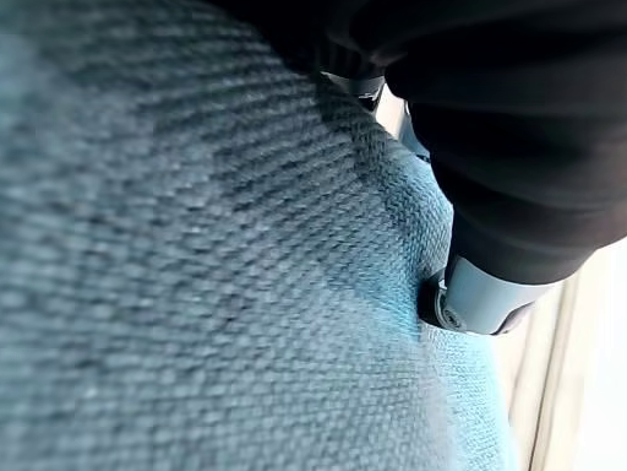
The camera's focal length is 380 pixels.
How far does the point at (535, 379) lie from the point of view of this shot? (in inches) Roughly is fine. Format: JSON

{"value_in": 25}

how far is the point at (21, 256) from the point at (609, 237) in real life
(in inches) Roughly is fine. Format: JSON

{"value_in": 3}

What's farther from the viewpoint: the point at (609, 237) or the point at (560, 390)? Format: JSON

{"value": "point at (560, 390)"}

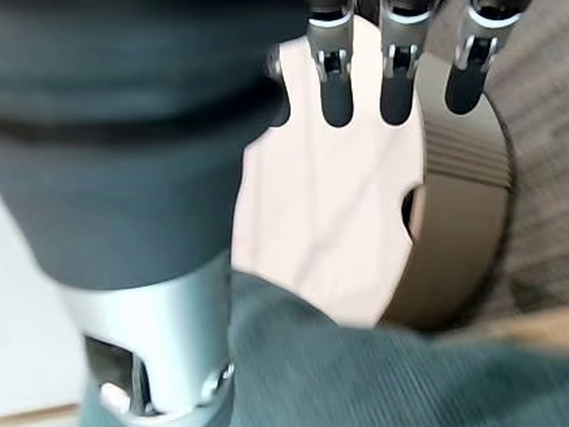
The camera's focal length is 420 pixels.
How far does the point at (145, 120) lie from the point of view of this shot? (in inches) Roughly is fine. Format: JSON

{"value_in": 2}

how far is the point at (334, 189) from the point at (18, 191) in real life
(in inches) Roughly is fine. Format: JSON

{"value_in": 24}

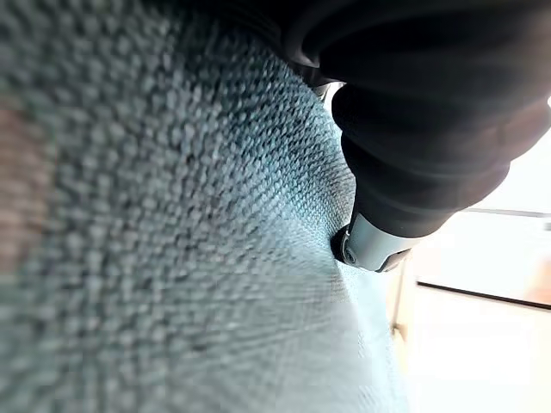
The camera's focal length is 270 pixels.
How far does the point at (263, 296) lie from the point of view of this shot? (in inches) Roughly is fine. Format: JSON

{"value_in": 3}

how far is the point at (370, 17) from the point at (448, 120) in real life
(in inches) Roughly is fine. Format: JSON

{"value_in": 1}

